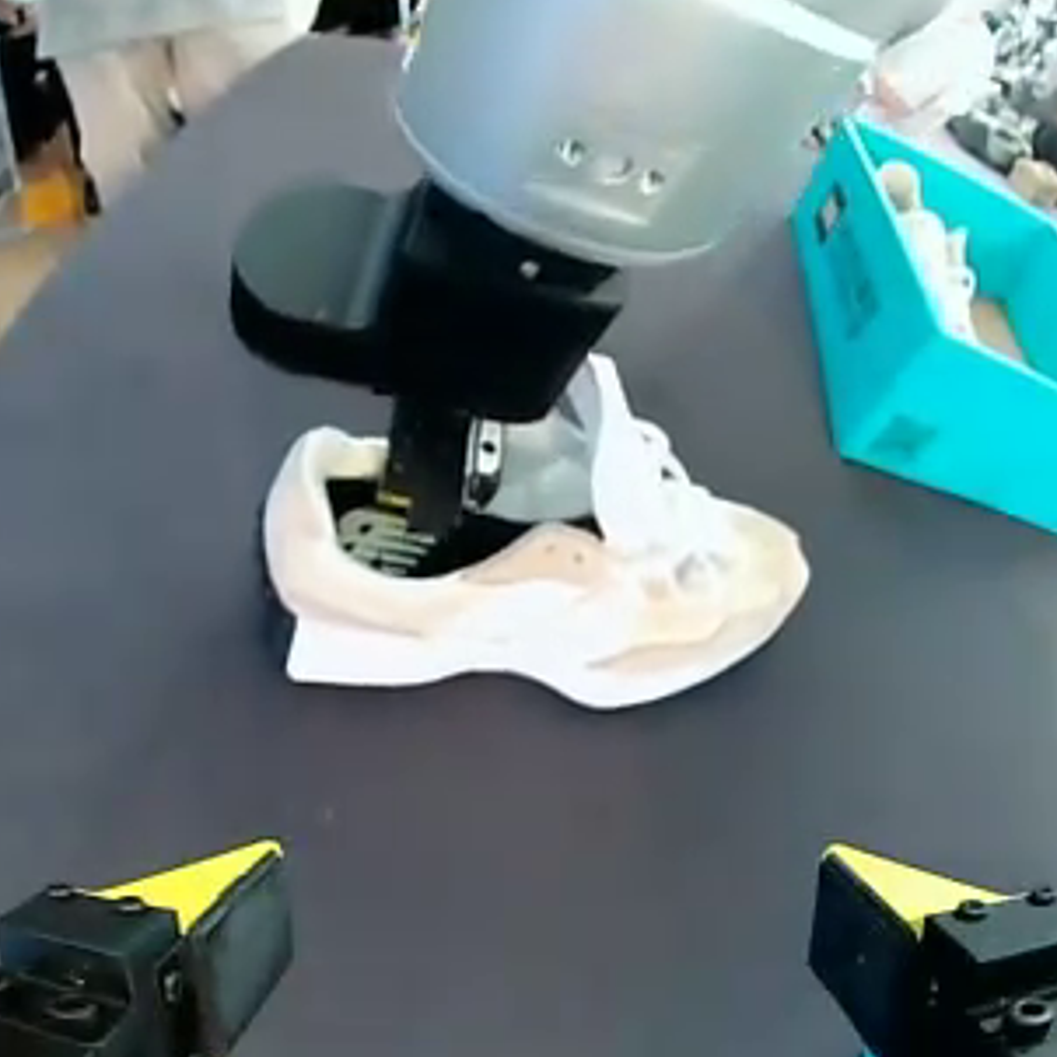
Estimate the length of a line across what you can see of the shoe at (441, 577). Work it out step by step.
Real span ≈ 22.0 cm
Endpoints: (288, 617), (725, 503)
Apparent span = sqrt((725 - 288)^2 + (617 - 503)^2) = 452 px
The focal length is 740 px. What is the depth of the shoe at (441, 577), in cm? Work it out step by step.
Depth = focal length * real span / apparent span = 740 * 22.0 / 452 = 36.0 cm
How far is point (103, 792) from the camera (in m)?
0.305
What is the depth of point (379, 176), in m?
0.581
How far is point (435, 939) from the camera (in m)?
0.313
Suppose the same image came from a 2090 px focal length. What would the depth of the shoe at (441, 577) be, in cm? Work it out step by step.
Depth = focal length * real span / apparent span = 2090 * 22.0 / 452 = 101.7 cm
